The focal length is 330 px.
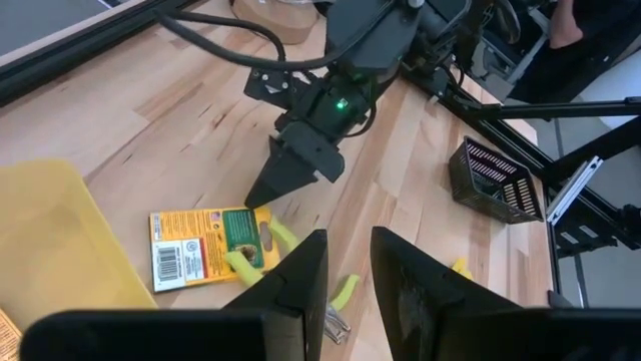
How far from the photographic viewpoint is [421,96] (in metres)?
0.645

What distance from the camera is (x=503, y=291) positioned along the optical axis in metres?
0.478

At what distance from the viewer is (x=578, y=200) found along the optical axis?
27.58 inches

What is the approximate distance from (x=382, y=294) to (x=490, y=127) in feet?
2.262

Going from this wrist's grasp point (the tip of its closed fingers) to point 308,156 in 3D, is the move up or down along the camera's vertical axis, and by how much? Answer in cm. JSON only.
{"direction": "up", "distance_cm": 4.0}

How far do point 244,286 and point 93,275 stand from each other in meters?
0.126

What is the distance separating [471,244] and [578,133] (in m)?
3.433

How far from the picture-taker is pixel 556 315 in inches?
1.37

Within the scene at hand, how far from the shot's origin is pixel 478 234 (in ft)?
1.697

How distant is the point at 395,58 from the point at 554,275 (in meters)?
0.535

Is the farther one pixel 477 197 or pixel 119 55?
pixel 477 197

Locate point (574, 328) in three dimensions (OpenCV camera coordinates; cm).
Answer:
(2.8, 1.6, 3.5)

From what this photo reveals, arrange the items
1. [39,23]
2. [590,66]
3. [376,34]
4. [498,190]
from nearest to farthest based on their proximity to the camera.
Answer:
[376,34], [498,190], [39,23], [590,66]

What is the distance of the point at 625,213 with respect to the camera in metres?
0.739

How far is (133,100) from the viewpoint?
14.03 inches

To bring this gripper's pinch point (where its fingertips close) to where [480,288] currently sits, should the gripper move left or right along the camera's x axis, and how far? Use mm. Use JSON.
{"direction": "right", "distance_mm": 22}

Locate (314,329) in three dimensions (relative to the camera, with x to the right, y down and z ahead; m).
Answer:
(-0.002, 0.032, 0.070)

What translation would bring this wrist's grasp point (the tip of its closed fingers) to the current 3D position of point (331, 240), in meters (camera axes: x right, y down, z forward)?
(0.000, 0.048, 0.276)

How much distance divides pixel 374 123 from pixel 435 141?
0.439 feet

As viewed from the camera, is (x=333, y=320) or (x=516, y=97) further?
(x=516, y=97)

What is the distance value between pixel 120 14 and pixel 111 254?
297mm

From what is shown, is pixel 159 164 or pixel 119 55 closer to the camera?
pixel 159 164

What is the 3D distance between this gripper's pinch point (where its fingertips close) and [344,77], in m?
0.221

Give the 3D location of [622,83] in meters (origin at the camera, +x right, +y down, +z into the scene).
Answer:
(2.461, -0.820, 2.636)

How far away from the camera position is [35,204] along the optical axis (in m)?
0.268

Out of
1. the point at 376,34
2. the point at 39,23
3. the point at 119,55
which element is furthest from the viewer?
the point at 39,23

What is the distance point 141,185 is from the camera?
316 millimetres
